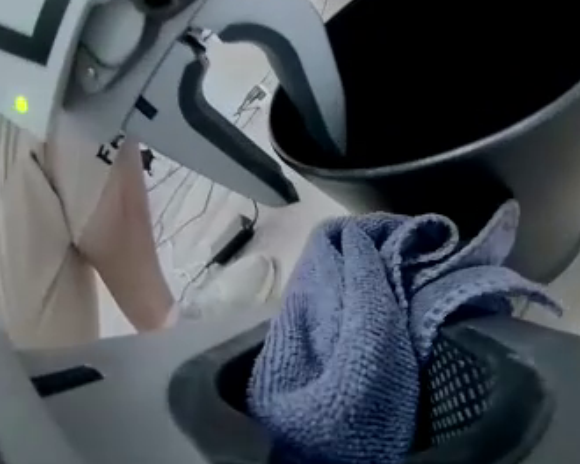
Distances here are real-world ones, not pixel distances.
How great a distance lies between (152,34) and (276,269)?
1.459 feet

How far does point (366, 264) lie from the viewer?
0.280 ft

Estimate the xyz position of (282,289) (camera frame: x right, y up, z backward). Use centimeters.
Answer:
(-1.5, -9.9, -48.0)

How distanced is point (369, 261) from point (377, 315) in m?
0.02

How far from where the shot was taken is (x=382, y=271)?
3.28 inches

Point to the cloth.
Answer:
[333, 345]

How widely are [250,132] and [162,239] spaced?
529mm

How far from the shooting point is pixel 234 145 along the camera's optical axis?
5.05 inches

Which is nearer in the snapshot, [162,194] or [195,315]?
[195,315]

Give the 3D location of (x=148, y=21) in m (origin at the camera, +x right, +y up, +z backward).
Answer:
(-0.060, 0.075, -0.081)

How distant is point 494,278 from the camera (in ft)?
0.22

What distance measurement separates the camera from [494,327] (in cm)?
6.1

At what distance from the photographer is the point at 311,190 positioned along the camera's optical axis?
0.52 meters

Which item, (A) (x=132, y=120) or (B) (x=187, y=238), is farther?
(B) (x=187, y=238)

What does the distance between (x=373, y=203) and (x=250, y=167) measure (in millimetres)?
67

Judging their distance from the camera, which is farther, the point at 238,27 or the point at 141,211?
the point at 141,211

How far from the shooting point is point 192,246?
810mm

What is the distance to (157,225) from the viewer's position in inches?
45.08
